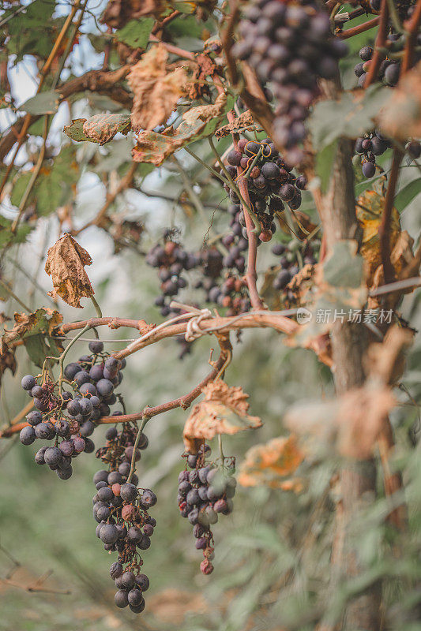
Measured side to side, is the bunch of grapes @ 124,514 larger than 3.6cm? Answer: Yes.
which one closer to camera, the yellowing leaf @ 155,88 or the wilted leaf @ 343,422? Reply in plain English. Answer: When the yellowing leaf @ 155,88 and the wilted leaf @ 343,422 are compared by distance to the camera, the closer is the wilted leaf.
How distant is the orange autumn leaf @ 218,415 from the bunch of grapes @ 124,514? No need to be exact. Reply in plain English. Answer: The orange autumn leaf @ 218,415 lies at a distance from the bunch of grapes @ 124,514 of about 16cm.
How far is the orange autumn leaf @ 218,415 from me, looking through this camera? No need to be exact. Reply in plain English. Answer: The distance between the lens and the orange autumn leaf @ 218,415 is 61cm.
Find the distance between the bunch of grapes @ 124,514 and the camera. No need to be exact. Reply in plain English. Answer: The distance from the camera to the bunch of grapes @ 124,514 is 69cm.
